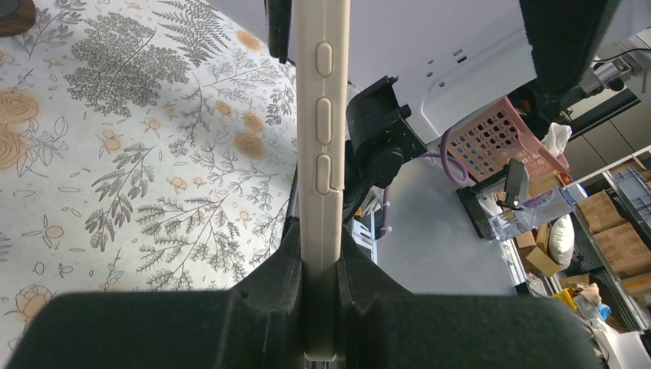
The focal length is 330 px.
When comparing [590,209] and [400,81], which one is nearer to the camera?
[400,81]

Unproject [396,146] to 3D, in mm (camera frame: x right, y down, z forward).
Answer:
(68, -41, 325)

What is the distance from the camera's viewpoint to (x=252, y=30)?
0.535 m

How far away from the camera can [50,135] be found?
0.827 feet

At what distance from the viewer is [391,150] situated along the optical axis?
320 mm

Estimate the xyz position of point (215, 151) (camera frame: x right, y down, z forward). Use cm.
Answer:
(-11.8, -3.9, 34.9)

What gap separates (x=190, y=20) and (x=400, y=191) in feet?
1.318

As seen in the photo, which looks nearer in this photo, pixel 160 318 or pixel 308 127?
pixel 160 318

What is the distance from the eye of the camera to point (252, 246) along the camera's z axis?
0.315 m

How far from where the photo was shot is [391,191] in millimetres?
537

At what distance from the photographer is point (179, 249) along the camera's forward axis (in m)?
0.269

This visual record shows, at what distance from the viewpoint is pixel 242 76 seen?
44.9cm

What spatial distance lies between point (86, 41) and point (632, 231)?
4.260 m

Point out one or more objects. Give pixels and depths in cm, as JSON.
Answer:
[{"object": "phone", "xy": [325, 147], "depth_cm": 8.5}]

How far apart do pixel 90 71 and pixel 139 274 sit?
200 millimetres

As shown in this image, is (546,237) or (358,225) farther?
(546,237)

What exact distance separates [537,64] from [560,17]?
0.052 feet

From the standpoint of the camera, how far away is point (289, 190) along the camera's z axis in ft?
1.281
